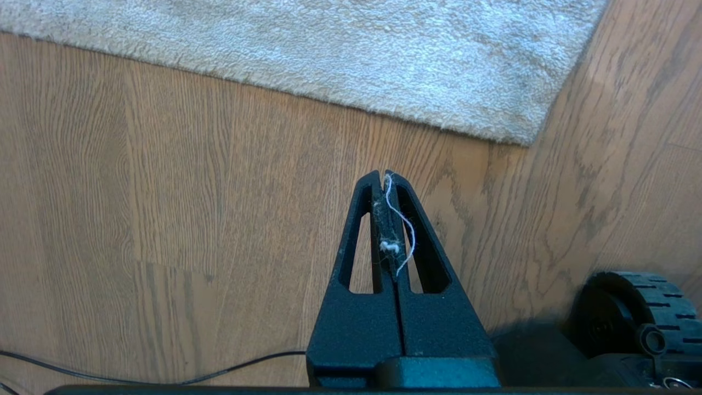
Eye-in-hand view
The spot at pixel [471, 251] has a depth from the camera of 492 millimeters.
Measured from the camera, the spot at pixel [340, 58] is 388 millimeters away.
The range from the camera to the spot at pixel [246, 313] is 554 millimeters.
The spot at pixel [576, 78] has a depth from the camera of 396 millimeters.
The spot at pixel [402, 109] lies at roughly 388 millimeters from the camera.
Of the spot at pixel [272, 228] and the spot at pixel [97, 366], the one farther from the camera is the spot at pixel [97, 366].
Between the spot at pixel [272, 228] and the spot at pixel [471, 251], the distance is 276 millimeters.
